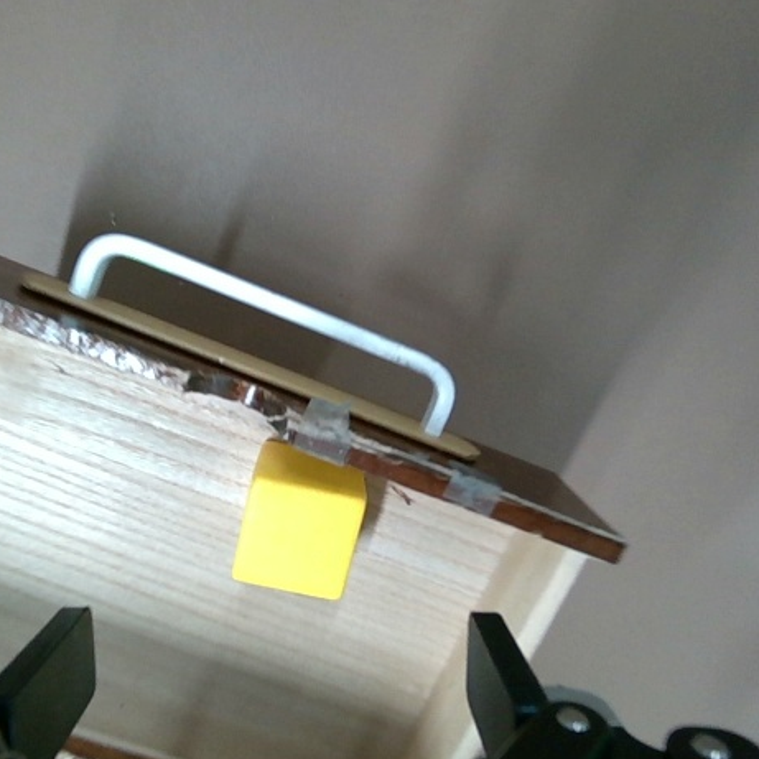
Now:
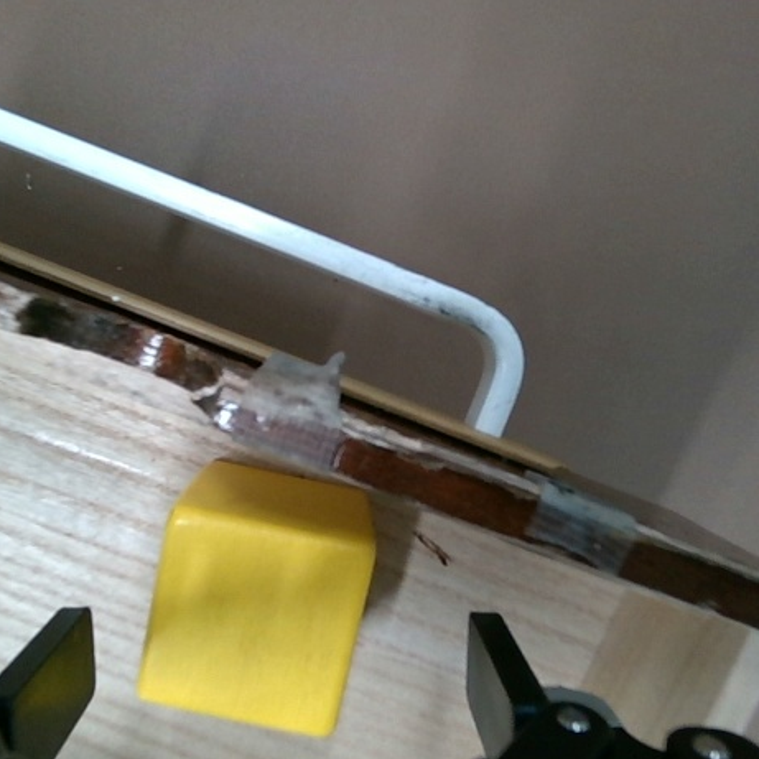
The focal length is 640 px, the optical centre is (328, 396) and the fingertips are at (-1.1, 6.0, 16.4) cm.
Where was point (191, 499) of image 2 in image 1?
[261, 470]
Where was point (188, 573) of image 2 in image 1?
[262, 513]
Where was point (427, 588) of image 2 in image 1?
[397, 518]
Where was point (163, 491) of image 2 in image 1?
[234, 458]
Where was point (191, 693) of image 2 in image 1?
[263, 577]
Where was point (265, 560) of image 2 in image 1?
[305, 506]
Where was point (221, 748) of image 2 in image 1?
[268, 612]
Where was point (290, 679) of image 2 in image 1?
[316, 570]
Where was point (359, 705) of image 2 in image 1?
[354, 587]
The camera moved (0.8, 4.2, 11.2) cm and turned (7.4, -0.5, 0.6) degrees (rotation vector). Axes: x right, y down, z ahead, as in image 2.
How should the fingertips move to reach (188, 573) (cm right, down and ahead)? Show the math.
Same point in image 1: (262, 513)
Lens distortion: small
With the camera's turn undone = (262, 513) rotated by (-7.4, 0.5, -0.6) degrees = (267, 602)
Shift in x = 267 - 188 = 79 px
Pixels from centre = 267 - 328 = -61 px
Depth = (focal length * move right - pixels from centre * move ahead) / shift = (640 * 0.8 - (-61) * 11.2) / 79 = (512 - (-683.2)) / 79 = 1195.2 / 79 = 15.1 cm
Right of the camera = (x - centre x) * depth / focal length = (188 - 328) * 15.1 / 640 = -3.3 cm
Down from the camera = (y - centre y) * depth / focal length = (573 - 396) * 15.1 / 640 = 4.2 cm
Offset = (right, down, depth) - fingertips = (-3.3, 4.2, 15.1) - (-1.1, 6.0, 16.4) = (-2.2, -1.8, -1.3) cm
Would closing now pinch that exact spot? no
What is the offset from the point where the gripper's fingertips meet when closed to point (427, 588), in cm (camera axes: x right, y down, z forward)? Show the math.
Same point in image 1: (397, 518)
Lens distortion: small
With the camera's turn undone = (397, 518) rotated by (-7.4, 0.5, -0.6) degrees = (407, 606)
Shift in x = 407 - 427 = -20 px
Pixels from centre = 407 - 328 = 79 px
Depth = (focal length * move right - pixels from centre * move ahead) / shift = (640 * 0.8 - 79 * 11.2) / (-20) = (512 - 884.8) / (-20) = -372.8 / (-20) = 18.6 cm
Right of the camera = (x - centre x) * depth / focal length = (427 - 328) * 18.6 / 640 = 2.9 cm
Down from the camera = (y - centre y) * depth / focal length = (588 - 396) * 18.6 / 640 = 5.6 cm
Offset = (right, down, depth) - fingertips = (2.9, 5.6, 18.6) - (-1.1, 6.0, 16.4) = (4.0, -0.4, 2.2) cm
Would closing now pinch that exact spot? no
